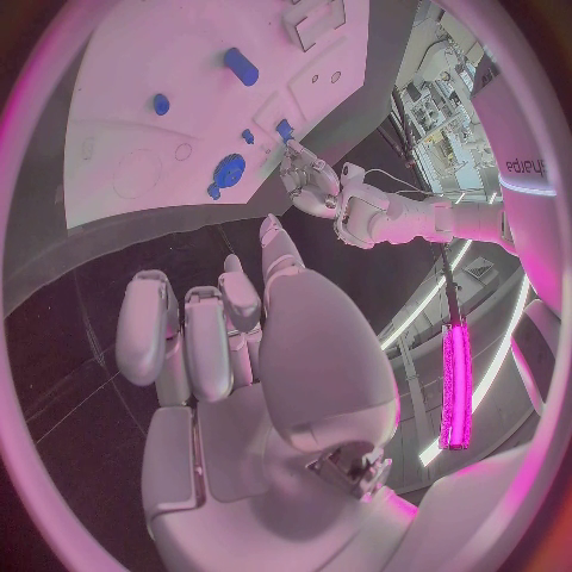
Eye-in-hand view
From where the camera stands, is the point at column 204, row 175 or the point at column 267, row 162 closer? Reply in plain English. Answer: Between the point at column 267, row 162 and the point at column 204, row 175, the nearer to the camera turns out to be the point at column 204, row 175.
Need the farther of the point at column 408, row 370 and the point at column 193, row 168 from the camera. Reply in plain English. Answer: Between the point at column 408, row 370 and the point at column 193, row 168, the one lying at greater depth is the point at column 408, row 370.
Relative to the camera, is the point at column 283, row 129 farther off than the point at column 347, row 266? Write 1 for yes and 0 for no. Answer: 0
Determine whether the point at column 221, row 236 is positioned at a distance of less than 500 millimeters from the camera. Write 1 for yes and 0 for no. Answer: 0
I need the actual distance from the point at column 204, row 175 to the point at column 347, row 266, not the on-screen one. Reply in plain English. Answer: In the real scene, the point at column 204, row 175 and the point at column 347, row 266 are separated by 1041 millimeters, point to point.
